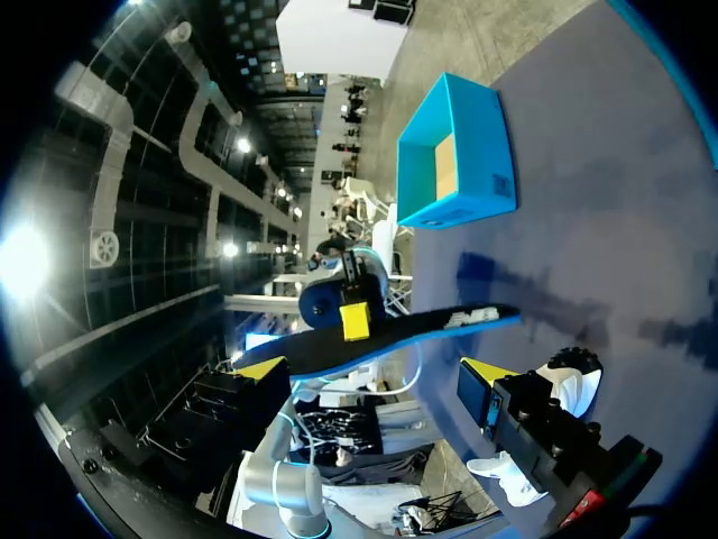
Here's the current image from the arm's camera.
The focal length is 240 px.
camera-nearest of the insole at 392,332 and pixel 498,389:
pixel 498,389
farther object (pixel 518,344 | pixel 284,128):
pixel 284,128
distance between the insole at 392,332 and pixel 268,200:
8.4 metres
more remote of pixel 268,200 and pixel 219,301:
pixel 268,200
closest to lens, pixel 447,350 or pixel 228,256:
pixel 447,350
